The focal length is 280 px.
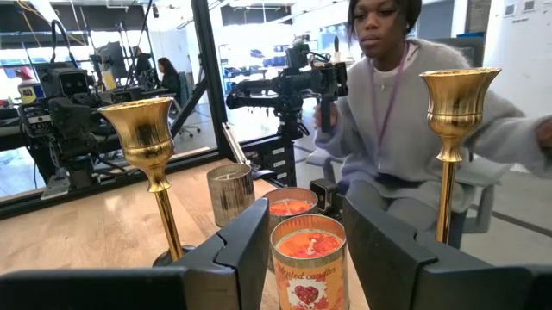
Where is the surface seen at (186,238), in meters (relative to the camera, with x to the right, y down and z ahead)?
(-0.148, 0.131, 0.449)

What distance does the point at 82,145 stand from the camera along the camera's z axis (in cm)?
63.4

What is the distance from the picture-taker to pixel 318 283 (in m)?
0.25

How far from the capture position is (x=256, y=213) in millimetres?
89

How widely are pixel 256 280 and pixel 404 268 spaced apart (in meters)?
0.04

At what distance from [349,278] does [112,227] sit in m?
0.43

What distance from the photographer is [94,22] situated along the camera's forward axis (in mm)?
3988

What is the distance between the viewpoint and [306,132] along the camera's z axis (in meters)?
0.96

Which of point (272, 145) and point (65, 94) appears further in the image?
point (272, 145)

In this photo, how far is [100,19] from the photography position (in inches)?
157.25

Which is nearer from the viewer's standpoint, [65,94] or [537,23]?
[65,94]

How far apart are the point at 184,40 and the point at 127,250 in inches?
176.32

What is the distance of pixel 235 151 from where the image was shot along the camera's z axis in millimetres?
768

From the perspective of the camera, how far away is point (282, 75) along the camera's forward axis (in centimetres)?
89.3

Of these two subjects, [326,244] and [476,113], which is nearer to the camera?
[476,113]

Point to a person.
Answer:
(388, 111)

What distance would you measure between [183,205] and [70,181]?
323mm

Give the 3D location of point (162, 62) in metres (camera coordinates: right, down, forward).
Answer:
(-1.736, -1.436, 4.168)
